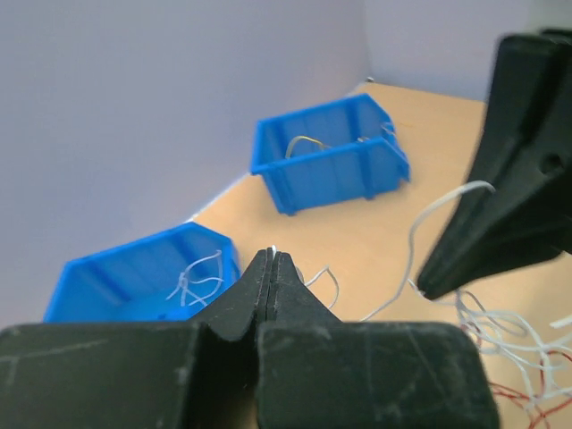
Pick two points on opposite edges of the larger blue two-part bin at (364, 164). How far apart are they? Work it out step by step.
Physical span ~ 17.6 cm
Opposite edges: (313, 107), (338, 201)
Span in the image = sqrt((338 - 313)**2 + (201 - 107)**2) = 97 px
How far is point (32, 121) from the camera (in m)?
0.463
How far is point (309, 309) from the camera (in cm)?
8.4
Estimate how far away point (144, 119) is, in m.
0.557
